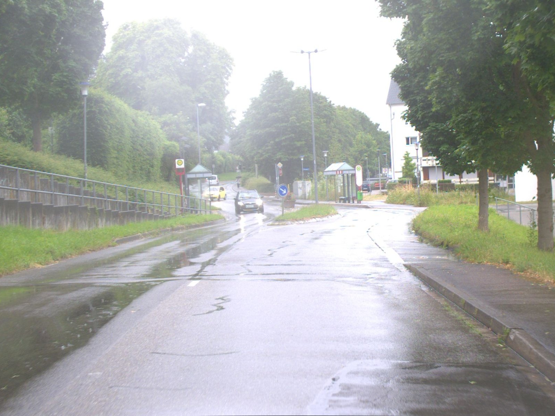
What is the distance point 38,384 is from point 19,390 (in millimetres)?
298

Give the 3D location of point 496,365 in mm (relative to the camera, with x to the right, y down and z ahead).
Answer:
(1823, 1302, 9889)

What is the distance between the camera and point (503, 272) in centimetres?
1812

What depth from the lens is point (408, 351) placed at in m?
10.5

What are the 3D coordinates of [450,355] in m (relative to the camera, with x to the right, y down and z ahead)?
(1.50, 1.27, 10.28)

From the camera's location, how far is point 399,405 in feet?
27.0

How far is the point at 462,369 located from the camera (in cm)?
971

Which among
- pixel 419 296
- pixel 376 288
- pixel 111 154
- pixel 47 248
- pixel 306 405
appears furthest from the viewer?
pixel 111 154

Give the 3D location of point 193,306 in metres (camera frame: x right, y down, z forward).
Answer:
(-1.00, 1.17, 14.18)

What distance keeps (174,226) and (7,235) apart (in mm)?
19370

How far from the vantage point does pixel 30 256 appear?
74.6ft

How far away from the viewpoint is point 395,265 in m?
22.0

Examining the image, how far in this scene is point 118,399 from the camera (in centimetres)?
829

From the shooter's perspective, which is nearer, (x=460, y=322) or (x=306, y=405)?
(x=306, y=405)

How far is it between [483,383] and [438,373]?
0.44 metres

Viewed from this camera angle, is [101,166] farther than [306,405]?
Yes

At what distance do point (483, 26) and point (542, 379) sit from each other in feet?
52.0

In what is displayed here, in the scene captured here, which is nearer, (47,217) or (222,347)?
(222,347)

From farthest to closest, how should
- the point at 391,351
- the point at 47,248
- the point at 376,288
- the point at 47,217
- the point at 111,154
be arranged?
the point at 111,154, the point at 47,217, the point at 47,248, the point at 376,288, the point at 391,351

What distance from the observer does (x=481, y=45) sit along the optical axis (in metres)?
23.9

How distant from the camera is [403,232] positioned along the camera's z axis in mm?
35644

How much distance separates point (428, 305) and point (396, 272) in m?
5.17

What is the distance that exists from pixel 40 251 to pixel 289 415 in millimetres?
17122
